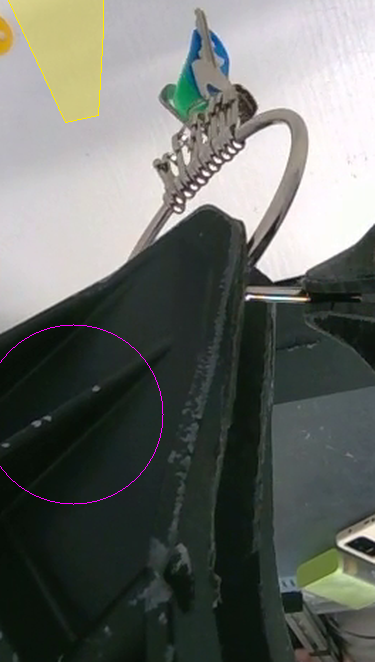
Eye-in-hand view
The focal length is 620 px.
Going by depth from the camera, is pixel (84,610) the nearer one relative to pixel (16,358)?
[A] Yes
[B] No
A
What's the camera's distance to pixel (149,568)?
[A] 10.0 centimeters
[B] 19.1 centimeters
A
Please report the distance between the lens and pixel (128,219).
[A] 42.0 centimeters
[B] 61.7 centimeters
A
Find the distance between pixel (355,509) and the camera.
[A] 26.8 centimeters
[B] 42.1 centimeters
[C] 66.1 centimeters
C
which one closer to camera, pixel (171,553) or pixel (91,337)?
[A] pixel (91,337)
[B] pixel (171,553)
B
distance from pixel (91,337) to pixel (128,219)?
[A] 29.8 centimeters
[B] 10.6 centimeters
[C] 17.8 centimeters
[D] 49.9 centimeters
A
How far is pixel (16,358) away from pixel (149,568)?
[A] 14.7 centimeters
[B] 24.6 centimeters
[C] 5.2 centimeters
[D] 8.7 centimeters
C
